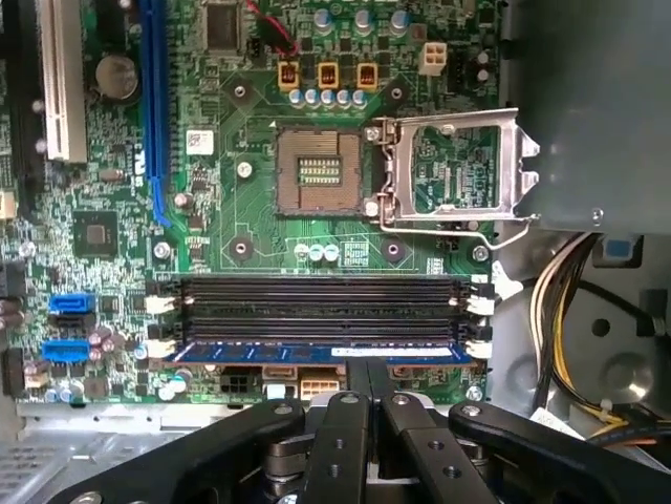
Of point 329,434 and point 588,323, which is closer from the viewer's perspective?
point 329,434

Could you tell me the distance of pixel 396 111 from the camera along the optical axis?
0.647 feet

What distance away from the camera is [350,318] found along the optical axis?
20.3cm

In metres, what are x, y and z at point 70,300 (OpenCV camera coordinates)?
(-0.129, 0.021, 0.199)

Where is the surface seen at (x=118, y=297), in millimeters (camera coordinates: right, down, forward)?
(-109, 20, 205)

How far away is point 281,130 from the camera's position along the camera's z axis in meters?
0.195

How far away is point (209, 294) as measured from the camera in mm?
201

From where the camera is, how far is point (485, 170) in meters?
0.200

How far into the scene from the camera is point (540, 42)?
17.7 cm

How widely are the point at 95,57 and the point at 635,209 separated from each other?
227mm

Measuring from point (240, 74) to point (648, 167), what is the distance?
0.548 feet

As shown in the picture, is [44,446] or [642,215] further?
[44,446]

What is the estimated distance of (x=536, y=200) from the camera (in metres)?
0.177

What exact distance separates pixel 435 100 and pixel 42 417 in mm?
261

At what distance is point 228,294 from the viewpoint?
0.658ft

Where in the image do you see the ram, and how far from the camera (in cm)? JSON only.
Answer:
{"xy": [320, 354], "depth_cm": 18.8}

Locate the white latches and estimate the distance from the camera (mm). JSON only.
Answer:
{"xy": [479, 350], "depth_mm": 192}

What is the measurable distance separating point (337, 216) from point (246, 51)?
88 millimetres

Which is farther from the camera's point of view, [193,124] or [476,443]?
[193,124]
